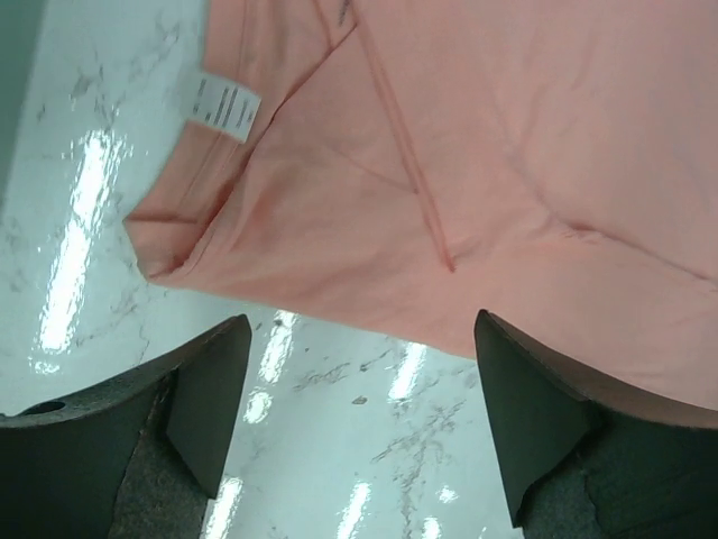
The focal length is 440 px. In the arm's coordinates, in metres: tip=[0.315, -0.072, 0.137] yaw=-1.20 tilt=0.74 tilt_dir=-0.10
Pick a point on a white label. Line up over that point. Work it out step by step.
White label: pixel (226, 107)
Spot straight below the gripper: (283, 258)
Offset right in the picture ≈ -0.027 m
Offset up in the picture ≈ 0.083 m
Picture right, in the arm's axes = (cos(yaw), sin(yaw)) = (cos(-1.20), sin(-1.20)) = (0.362, -0.932)
Picture up, in the arm's axes = (-sin(yaw), cos(yaw)) = (0.932, 0.362)
Move = offset right * picture right + offset up * picture up = -0.027 * (0.362, -0.932) + 0.083 * (0.932, 0.362) = (0.068, 0.055) m
Target = tip + move = (0.315, -0.072) + (0.068, 0.055) = (0.383, -0.017) m
Distance to move = sqrt(0.068^2 + 0.055^2) = 0.087 m
Lined up before the move (within 0.02 m)? 0.087 >= 0.02, so no
